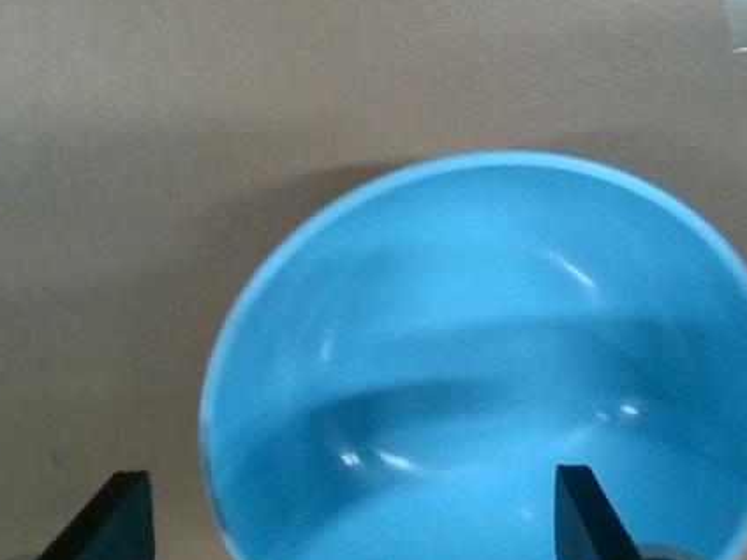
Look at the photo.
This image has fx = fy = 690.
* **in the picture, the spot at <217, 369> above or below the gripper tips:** Above
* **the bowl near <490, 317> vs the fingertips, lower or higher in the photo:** Higher
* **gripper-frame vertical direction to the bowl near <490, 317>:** Up
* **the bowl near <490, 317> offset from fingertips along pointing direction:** 4 cm
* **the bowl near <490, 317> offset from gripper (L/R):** Right: 4 cm
